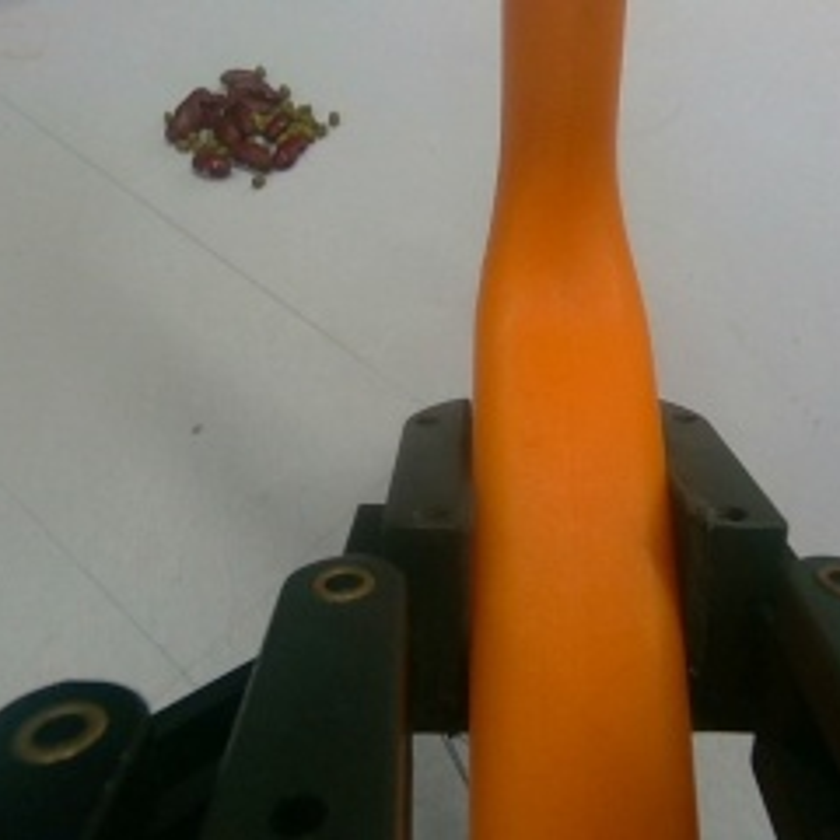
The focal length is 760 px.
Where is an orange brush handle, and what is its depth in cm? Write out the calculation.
Pixel: (565, 351)
Endpoints: (474, 424), (659, 418)
Span in the image = sqrt((659 - 474)**2 + (424 - 418)**2) = 185 px
True span ~ 2.2 cm
Depth = focal length * true span / span in the image = 760 * 2.2 / 185 = 9.0 cm
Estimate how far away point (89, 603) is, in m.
0.18
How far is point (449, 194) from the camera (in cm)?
26.7
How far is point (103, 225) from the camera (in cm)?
25.2
